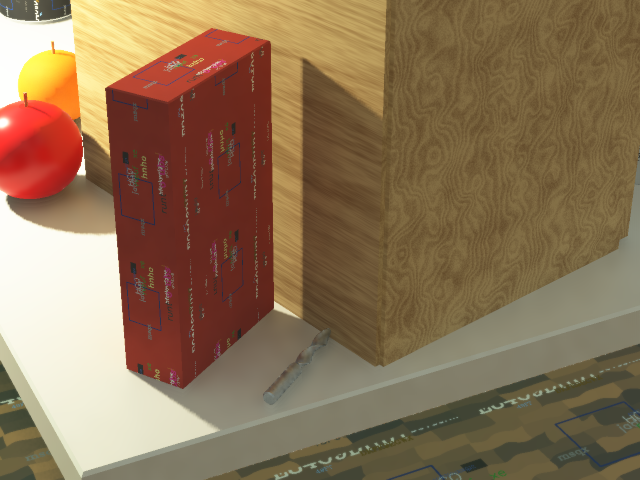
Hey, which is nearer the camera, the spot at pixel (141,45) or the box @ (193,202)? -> The box @ (193,202)
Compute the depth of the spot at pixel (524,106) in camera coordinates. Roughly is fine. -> 31 in
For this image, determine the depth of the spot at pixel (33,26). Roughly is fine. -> 50 in
